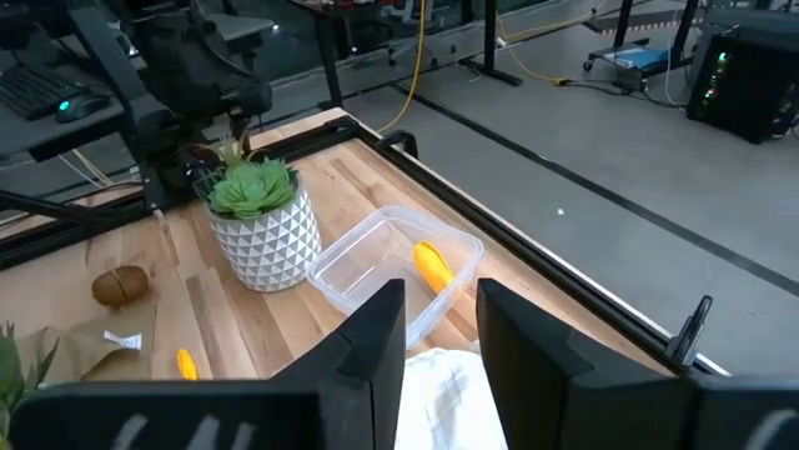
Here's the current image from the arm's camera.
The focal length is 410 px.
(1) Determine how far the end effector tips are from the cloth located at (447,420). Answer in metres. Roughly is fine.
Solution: Close to 0.31 metres.
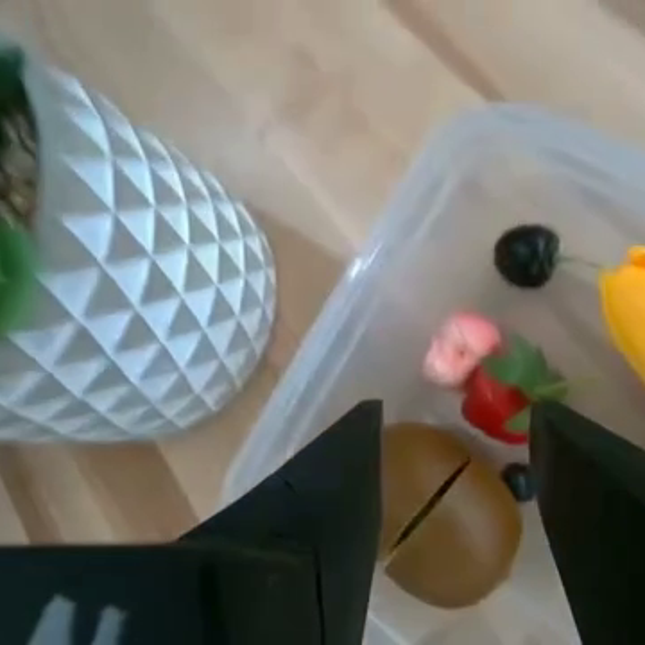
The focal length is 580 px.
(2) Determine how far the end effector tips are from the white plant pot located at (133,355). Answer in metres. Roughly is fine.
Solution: Close to 0.13 metres.
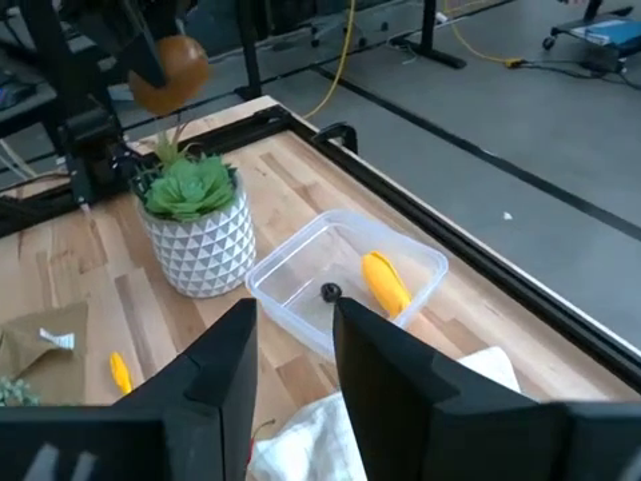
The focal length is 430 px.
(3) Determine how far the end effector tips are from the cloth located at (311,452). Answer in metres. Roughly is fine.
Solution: Close to 0.31 metres.
